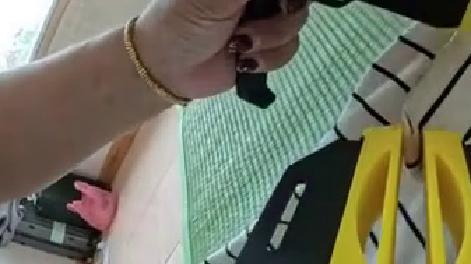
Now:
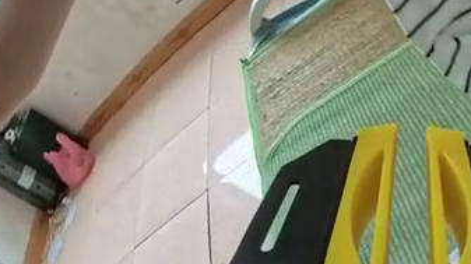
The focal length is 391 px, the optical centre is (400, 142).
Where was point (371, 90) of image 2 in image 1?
out of view
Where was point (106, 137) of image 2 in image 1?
[125, 174]
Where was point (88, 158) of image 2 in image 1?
[112, 199]
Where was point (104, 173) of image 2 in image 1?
[128, 209]
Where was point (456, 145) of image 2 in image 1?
moved
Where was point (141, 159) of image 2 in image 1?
[156, 183]
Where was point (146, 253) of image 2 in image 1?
out of view
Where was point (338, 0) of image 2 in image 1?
out of view
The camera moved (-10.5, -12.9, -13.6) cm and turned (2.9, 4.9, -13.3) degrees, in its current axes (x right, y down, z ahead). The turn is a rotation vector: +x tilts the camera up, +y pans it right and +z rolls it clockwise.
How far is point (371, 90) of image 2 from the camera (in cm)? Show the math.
Same point in image 1: out of view, so can't triangulate
Estimated depth ≈ 57.3 cm
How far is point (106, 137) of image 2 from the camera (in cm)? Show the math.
Same point in image 1: (125, 174)
Lens distortion: too large to triangulate
Estimated depth ≈ 275.7 cm
